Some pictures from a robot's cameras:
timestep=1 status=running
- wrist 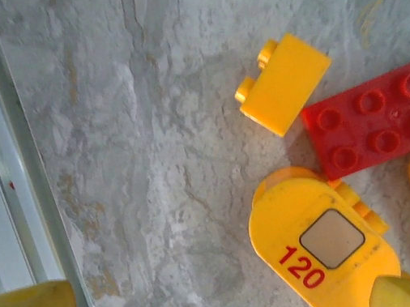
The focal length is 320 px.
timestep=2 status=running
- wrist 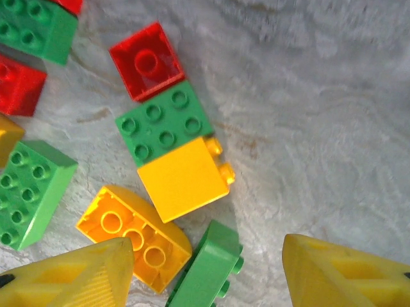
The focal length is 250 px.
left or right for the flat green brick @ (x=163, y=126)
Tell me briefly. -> Going by the photo, left.
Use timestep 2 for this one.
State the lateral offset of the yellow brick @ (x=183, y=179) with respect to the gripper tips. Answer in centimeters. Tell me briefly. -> 1.2 centimeters left, more or less.
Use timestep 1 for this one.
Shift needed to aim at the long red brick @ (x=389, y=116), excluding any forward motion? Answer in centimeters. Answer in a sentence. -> Translate 6.3 centimeters right and 4.1 centimeters up.
